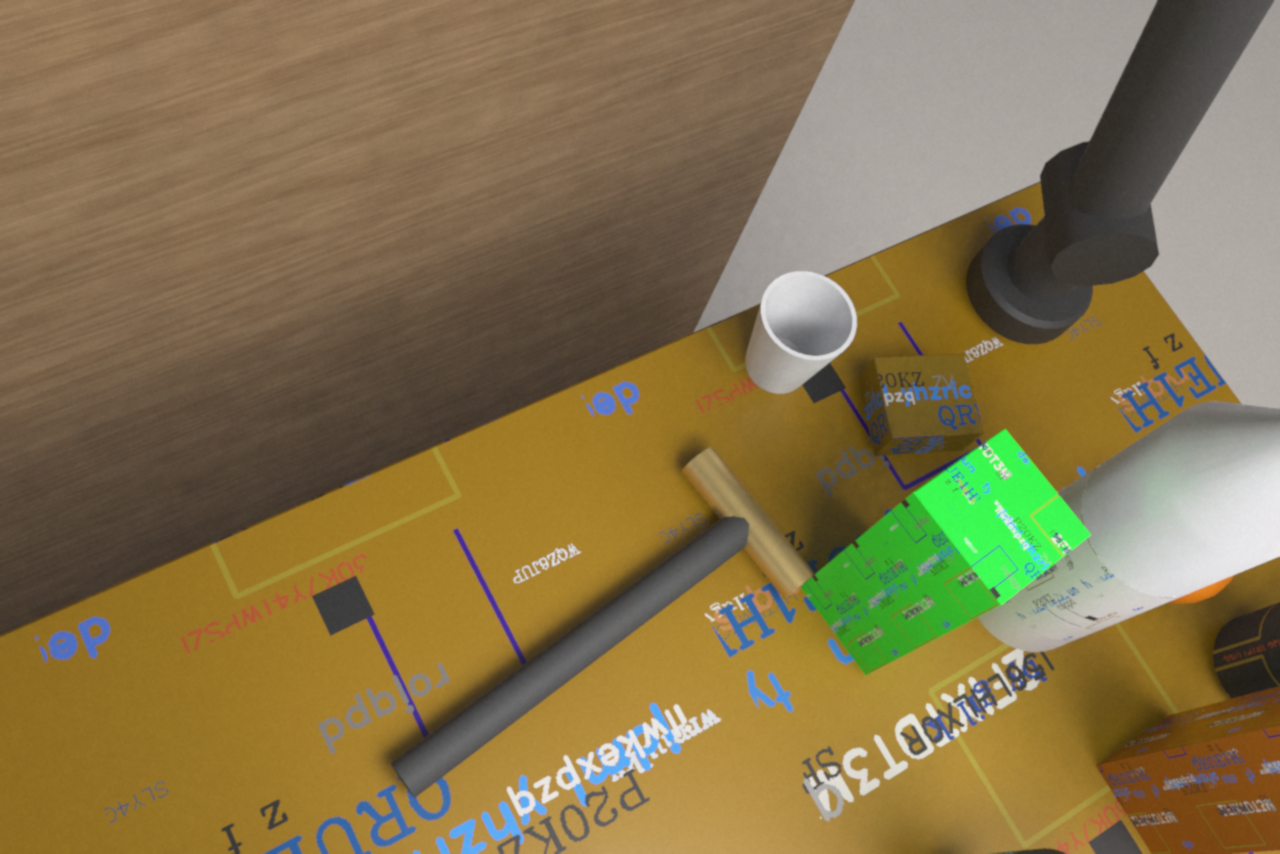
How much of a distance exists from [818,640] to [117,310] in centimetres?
63.7

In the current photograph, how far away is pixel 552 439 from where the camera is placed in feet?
2.634

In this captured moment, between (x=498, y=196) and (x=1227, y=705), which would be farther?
(x=498, y=196)

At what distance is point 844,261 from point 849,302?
115.1 cm

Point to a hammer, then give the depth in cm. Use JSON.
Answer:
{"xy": [616, 620], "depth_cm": 73.7}

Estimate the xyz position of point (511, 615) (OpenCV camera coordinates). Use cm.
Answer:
(-8.3, 12.1, 75.2)

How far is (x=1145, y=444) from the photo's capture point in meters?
0.632

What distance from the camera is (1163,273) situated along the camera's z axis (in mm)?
2024

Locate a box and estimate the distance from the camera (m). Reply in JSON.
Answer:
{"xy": [945, 555], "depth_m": 0.620}

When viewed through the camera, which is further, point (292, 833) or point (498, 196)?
point (498, 196)

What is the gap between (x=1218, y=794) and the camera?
0.683 meters

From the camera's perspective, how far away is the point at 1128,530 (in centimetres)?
63.7

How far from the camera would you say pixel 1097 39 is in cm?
221.0

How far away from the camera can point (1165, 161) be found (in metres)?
0.716

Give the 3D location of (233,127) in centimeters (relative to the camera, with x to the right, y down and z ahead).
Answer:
(-29.6, -21.8, 85.0)

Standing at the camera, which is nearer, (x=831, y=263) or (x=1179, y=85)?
(x=1179, y=85)

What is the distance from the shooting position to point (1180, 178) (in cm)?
211.4

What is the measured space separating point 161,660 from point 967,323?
61.6cm

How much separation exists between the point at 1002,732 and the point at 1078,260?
324mm
